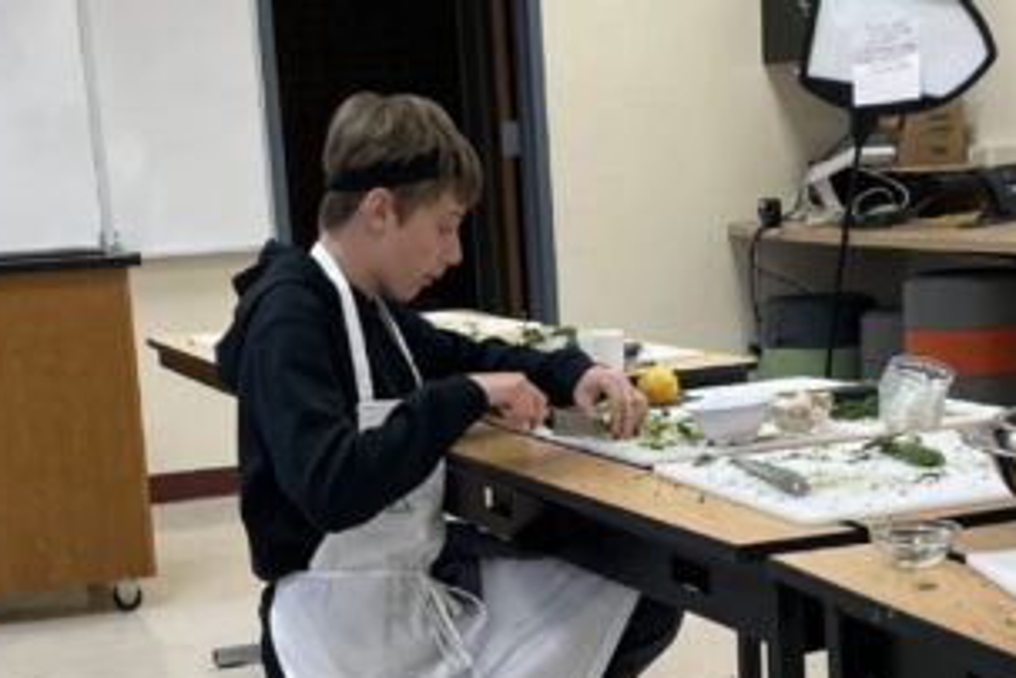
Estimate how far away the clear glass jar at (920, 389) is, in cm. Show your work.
Edge pixels: (913, 355), (913, 434)
True span parallel to the image plane ~ 10.3 cm
Span in pixels = 434 - 355 = 79 px
Focal length ~ 2090 px
Depth = focal length * true span / span in pixels = 2090 * 10.3 / 79 = 272.5 cm
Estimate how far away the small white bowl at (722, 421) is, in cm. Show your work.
Edge pixels: (687, 410), (769, 410)
True span parallel to the image plane ~ 10.5 cm
Span in pixels = 769 - 687 = 82 px
Depth = focal length * true span / span in pixels = 2090 * 10.5 / 82 = 267.6 cm
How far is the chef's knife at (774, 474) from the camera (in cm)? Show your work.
Edge pixels: (729, 459), (810, 490)
True span parallel to the image plane ~ 9.7 cm
Span in pixels = sqrt((810 - 729)**2 + (490 - 459)**2) = 87 px
Depth = focal length * true span / span in pixels = 2090 * 9.7 / 87 = 233.0 cm
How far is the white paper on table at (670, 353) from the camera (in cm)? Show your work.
Edge pixels: (641, 347), (702, 355)
True span parallel to the image plane ~ 10.8 cm
Span in pixels = sqrt((702 - 641)**2 + (355 - 347)**2) = 62 px
Depth = focal length * true span / span in pixels = 2090 * 10.8 / 62 = 364.1 cm
